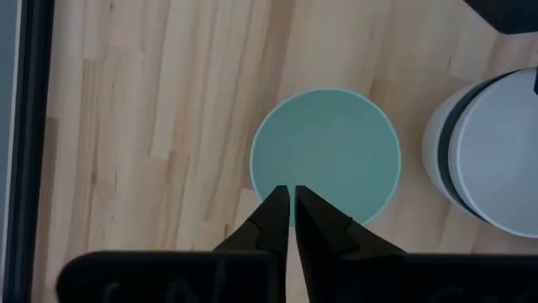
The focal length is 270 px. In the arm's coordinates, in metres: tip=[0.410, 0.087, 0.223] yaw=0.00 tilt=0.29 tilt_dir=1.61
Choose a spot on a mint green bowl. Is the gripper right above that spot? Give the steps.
Mint green bowl: at (325, 147)
Where the gripper would land: (282, 159)
Error right in the image ≈ 0.052 m
Error up in the image ≈ 0.014 m
Image right, in the arm's axes = (cos(yaw), sin(yaw)) = (cos(0.00), sin(0.00)) = (1.000, 0.000)
Image up, in the arm's axes = (-sin(yaw), cos(yaw)) = (0.000, 1.000)
Move = error right × image right + error up × image up = 0.052 × (1.000, 0.000) + 0.014 × (0.000, 1.000) = (0.052, 0.014) m
Goal = tip + move = (0.410, 0.087) + (0.052, 0.014) = (0.462, 0.101) m
Distance to move = √(0.052² + 0.014²) = 0.054 m
Lined up (within 0.02 m)? 0.054 ≥ 0.02, so no
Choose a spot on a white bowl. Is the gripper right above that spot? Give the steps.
White bowl: at (493, 140)
Where the gripper would land: (282, 159)
Error right in the image ≈ 0.193 m
Error up in the image ≈ 0.024 m
Image right, in the arm's axes = (cos(yaw), sin(yaw)) = (cos(0.00), sin(0.00)) = (1.000, 0.000)
Image up, in the arm's axes = (-sin(yaw), cos(yaw)) = (0.000, 1.000)
Move = error right × image right + error up × image up = 0.193 × (1.000, 0.000) + 0.024 × (0.000, 1.000) = (0.193, 0.024) m
Goal = tip + move = (0.410, 0.087) + (0.193, 0.024) = (0.603, 0.111) m
Distance to move = √(0.193² + 0.024²) = 0.194 m
Lined up (within 0.02 m)? 0.194 ≥ 0.02, so no
